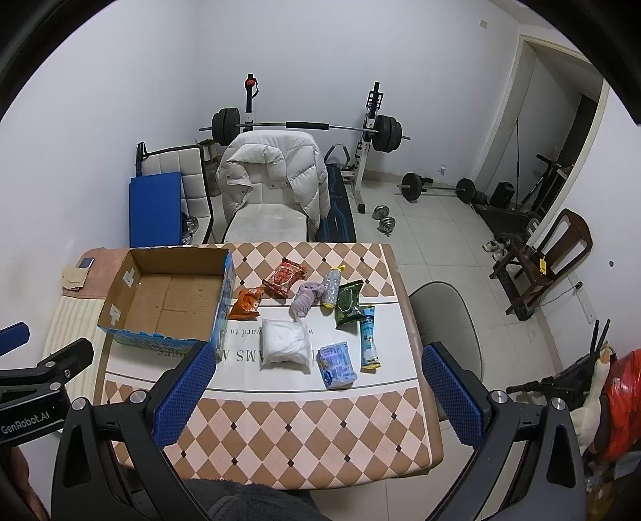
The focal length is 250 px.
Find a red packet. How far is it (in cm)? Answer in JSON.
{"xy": [285, 277], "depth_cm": 64.4}
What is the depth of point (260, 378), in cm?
50.2
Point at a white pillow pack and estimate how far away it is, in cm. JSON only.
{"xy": [285, 340], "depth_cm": 51.2}
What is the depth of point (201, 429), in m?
0.41
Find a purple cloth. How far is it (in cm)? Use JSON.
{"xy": [306, 297], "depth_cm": 60.0}
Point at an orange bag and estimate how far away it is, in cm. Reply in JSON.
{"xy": [246, 304], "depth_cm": 58.2}
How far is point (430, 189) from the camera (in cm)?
252.5
